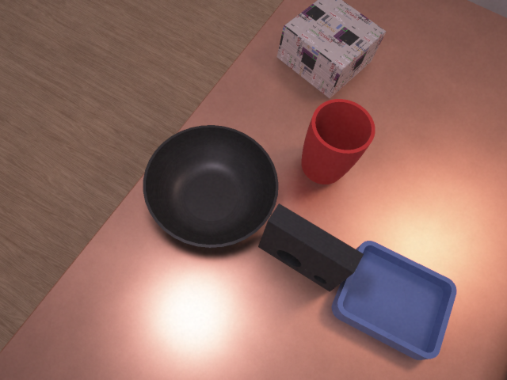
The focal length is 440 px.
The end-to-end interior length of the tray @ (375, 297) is 99 mm.
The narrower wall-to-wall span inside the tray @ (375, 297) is 79 mm.
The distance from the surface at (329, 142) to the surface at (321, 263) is 177 mm.
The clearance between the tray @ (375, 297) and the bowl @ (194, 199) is 103 mm.
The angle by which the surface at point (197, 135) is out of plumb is 26 deg.
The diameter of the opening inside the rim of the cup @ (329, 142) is 60 mm.
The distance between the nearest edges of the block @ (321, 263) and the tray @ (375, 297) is 5 mm.
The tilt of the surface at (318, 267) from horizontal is 90 deg.
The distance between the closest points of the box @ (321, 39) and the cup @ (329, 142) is 68 mm.
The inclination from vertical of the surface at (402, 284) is 90 deg.
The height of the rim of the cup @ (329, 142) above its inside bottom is 84 mm.
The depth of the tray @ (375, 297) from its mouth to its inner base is 18 mm.
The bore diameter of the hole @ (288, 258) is 30 mm.
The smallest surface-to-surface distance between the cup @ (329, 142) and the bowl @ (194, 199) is 40 mm.
